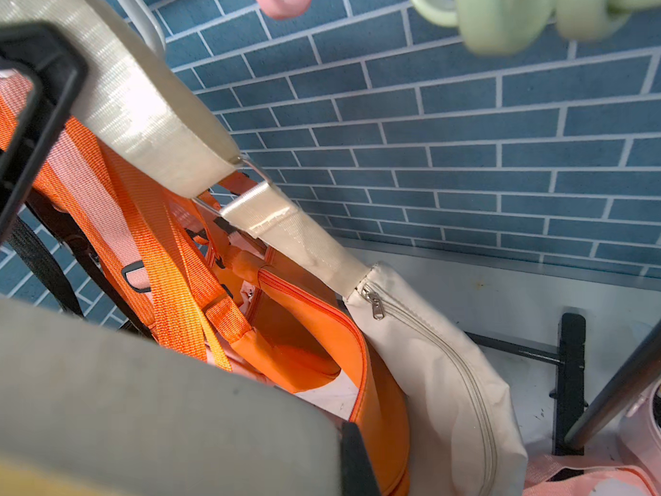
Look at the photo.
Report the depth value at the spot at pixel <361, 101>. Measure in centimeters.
45.2 cm.
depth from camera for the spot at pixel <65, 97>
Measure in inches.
It's roughly 3.7 in from the lens.
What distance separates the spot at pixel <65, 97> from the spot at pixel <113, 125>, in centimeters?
1.3 cm
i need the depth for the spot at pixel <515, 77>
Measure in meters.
Roughly 0.349 m from the viewpoint.
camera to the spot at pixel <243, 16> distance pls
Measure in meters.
Roughly 0.431 m from the viewpoint.
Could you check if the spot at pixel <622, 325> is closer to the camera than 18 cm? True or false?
False.
